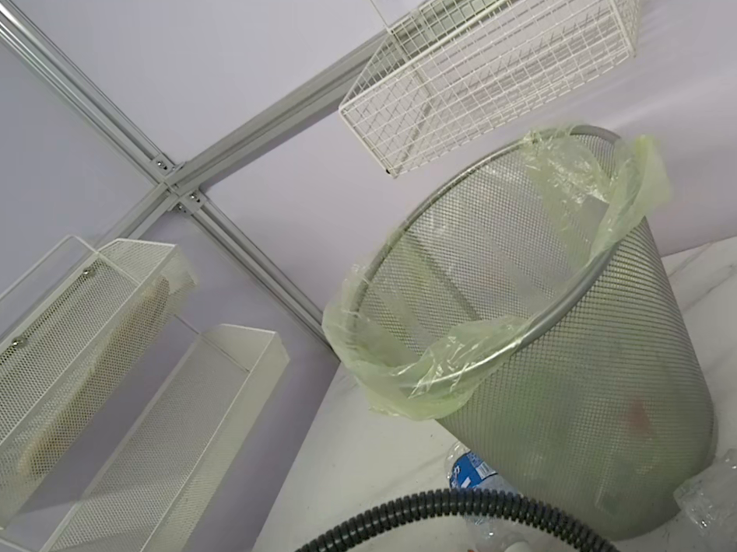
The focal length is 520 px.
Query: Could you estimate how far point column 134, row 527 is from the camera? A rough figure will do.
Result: around 0.77m
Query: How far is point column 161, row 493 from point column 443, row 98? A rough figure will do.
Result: around 0.62m
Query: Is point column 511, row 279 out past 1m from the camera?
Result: nope
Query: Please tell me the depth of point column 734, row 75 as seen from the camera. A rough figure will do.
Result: around 0.49m
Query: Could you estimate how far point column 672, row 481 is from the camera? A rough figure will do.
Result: around 0.40m
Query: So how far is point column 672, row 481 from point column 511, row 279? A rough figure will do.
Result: around 0.24m
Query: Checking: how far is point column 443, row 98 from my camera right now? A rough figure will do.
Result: around 0.62m
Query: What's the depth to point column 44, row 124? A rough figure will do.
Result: around 0.88m
